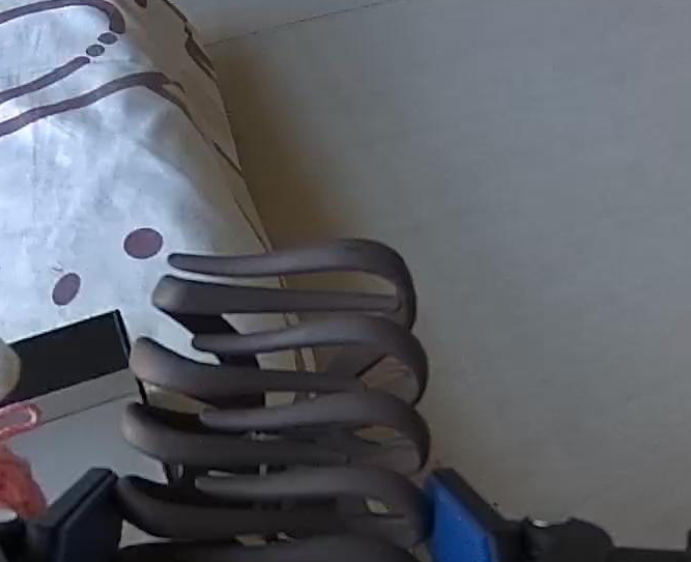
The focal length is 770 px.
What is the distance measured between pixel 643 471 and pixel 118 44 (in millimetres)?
460

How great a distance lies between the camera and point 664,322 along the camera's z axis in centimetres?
57.0

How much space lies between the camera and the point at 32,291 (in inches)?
14.34

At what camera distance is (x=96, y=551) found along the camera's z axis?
0.108m

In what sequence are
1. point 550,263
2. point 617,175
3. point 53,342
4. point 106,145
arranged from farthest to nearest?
point 617,175
point 550,263
point 106,145
point 53,342

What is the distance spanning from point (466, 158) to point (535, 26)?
21.4 cm

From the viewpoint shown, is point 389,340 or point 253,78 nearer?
point 389,340

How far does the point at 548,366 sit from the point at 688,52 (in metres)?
0.433

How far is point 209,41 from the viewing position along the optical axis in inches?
28.74

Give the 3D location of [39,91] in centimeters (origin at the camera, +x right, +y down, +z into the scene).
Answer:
(-18.9, -11.9, 44.4)

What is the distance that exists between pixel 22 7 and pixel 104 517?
0.483 m

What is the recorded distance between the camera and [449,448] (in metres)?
0.510

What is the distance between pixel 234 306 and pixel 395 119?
1.832 ft

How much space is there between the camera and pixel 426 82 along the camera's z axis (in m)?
0.702

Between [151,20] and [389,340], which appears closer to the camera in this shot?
[389,340]

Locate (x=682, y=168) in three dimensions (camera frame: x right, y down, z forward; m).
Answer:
(0.312, -0.103, 0.658)

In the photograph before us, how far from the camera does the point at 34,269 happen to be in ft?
1.219

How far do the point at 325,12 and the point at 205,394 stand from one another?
0.692 m

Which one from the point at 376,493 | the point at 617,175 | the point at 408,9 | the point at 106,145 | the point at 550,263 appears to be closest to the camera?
the point at 376,493

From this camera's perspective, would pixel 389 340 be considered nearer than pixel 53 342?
Yes

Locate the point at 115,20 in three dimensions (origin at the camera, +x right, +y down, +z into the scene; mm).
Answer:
(-155, -179, 489)

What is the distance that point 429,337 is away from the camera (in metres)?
0.556

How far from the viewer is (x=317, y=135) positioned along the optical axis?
0.661 meters
